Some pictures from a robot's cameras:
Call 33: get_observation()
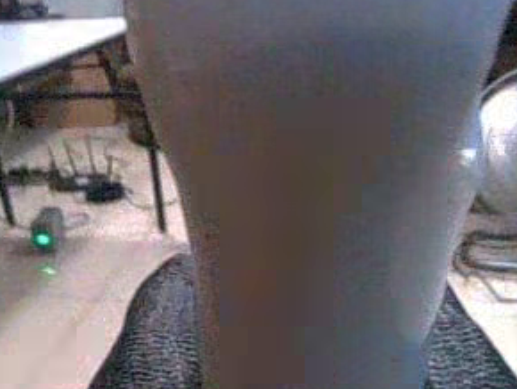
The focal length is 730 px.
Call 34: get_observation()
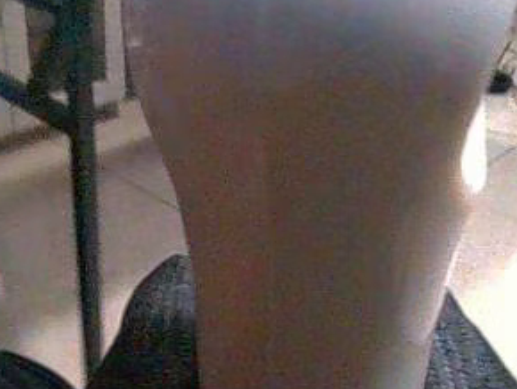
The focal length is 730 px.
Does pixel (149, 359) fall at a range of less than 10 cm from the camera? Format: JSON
{"value": true}

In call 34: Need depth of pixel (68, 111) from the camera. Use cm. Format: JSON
{"value_cm": 79.4}

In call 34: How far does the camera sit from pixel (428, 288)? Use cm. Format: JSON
{"value_cm": 5.4}

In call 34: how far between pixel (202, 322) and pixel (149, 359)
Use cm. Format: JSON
{"value_cm": 1.0}

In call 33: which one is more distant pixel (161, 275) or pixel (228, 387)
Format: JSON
{"value": "pixel (161, 275)"}

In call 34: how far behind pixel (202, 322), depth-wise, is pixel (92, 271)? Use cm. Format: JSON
{"value_cm": 82.4}

